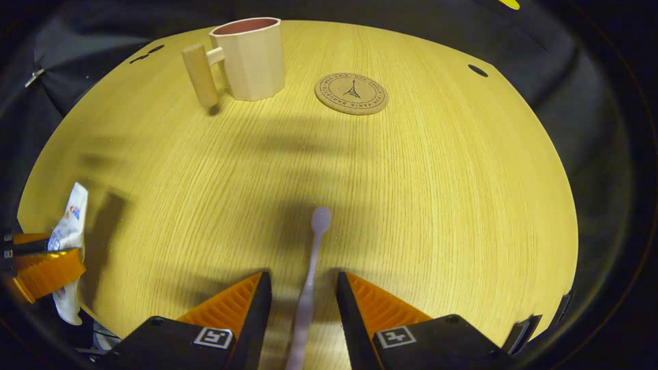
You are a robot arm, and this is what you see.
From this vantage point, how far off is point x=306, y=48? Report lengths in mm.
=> 294 mm.
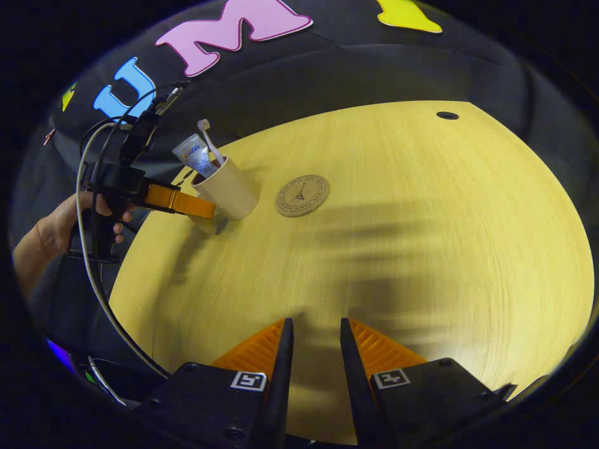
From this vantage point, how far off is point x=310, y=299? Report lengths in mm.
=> 200 mm.
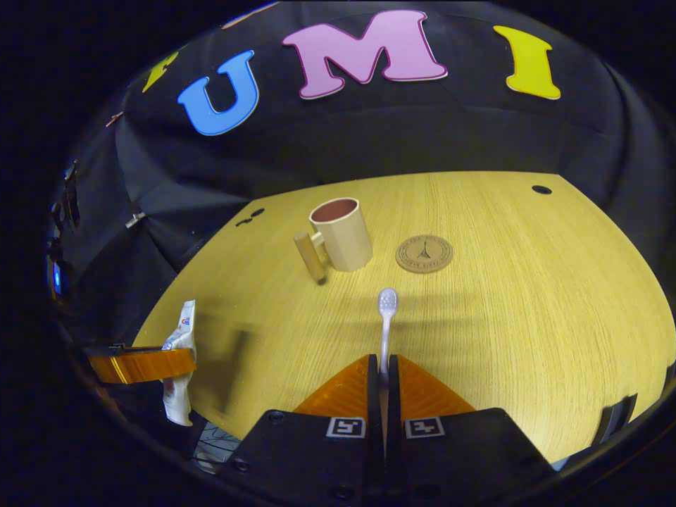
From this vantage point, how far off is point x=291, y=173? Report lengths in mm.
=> 654 mm.
